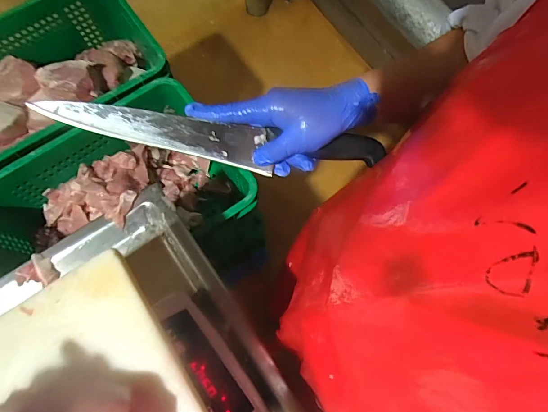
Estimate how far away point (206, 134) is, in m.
0.357
